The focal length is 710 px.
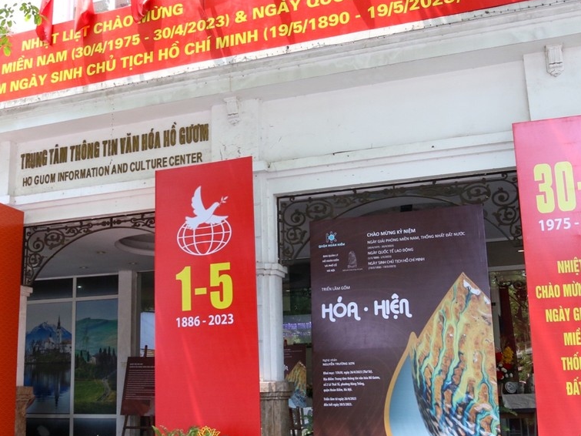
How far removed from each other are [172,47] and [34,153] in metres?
2.51

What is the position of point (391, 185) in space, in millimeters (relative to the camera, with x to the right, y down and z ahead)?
(1101, -358, 7909)

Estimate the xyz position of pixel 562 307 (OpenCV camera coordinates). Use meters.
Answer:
(2.44, 0.81, 6.56)

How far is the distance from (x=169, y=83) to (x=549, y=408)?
17.1ft

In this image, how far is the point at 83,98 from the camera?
28.0ft

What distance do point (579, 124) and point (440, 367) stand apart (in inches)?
107

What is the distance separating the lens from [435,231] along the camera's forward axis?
7.64 m

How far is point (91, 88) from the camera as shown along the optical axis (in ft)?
28.2

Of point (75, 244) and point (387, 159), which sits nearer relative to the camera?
point (387, 159)

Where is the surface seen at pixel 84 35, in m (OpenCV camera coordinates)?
(-2.59, -2.29, 8.82)

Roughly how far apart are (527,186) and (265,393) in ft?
10.9

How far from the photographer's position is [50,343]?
13.3 metres

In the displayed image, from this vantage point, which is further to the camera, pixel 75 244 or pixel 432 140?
pixel 75 244

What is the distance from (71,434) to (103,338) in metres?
1.82

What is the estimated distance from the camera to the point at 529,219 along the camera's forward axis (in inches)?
268

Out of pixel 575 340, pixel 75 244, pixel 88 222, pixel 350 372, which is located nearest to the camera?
pixel 575 340

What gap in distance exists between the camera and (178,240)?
26.0ft

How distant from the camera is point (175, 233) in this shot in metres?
7.95

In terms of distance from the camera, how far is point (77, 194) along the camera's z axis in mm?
8858

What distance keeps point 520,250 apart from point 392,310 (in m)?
3.59

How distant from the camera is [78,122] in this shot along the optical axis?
8765 millimetres

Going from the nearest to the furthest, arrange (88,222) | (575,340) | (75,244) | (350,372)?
(575,340) < (350,372) < (88,222) < (75,244)
